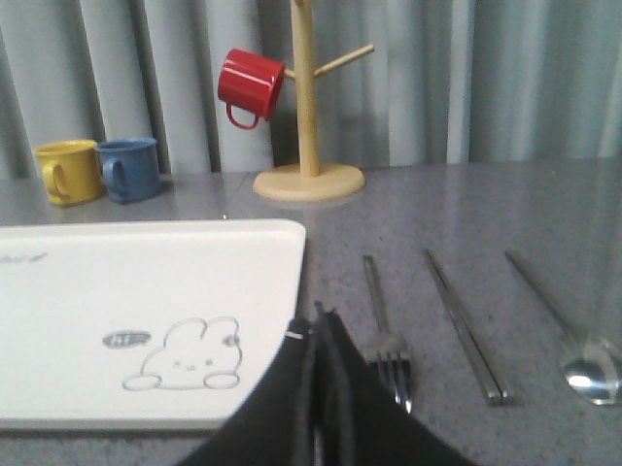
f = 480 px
- Find the depth of the spoon near x=590, y=361. I need it in millimeters. Number only.
= 275
- Find the depth of the fork near x=385, y=351. I need it in millimeters. Number only.
= 284
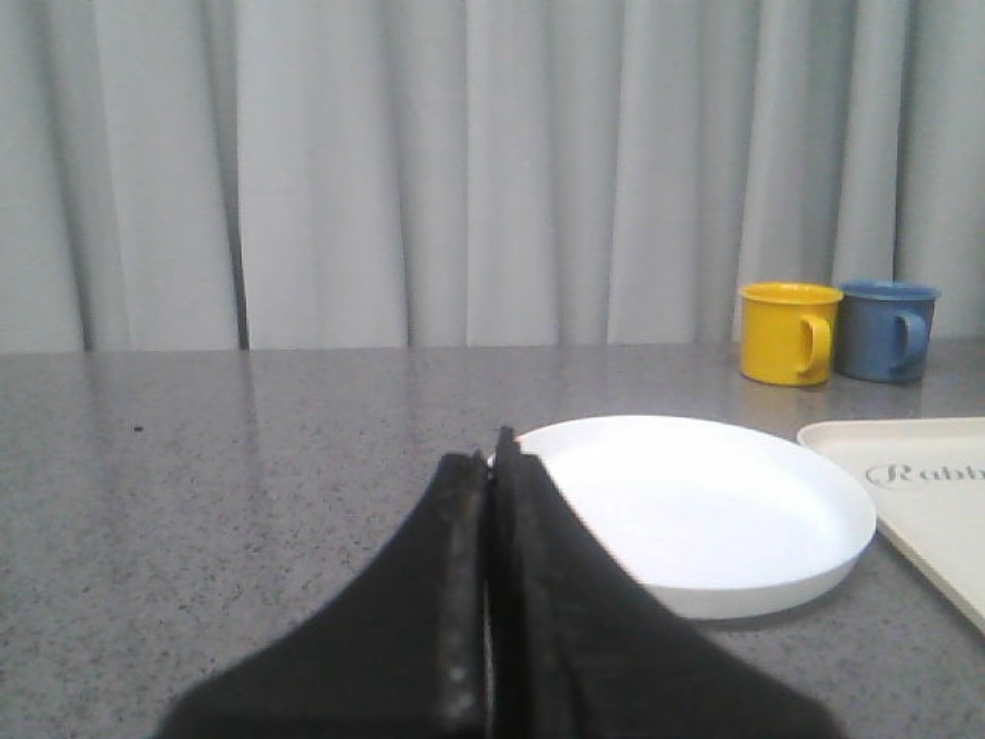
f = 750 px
- Find the depth of the white plate near x=730, y=519. I need it in millimeters. Number only.
= 380
- Find the depth of the yellow mug near x=788, y=316. I need it in millimeters. Number only.
= 570
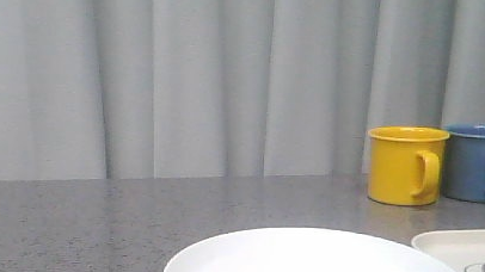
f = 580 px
- Find the depth of the yellow mug near x=407, y=153. I need it in millimeters. Number only.
= 560
- Find the depth of the blue mug near x=482, y=150. I need it in millimeters. Number only.
= 566
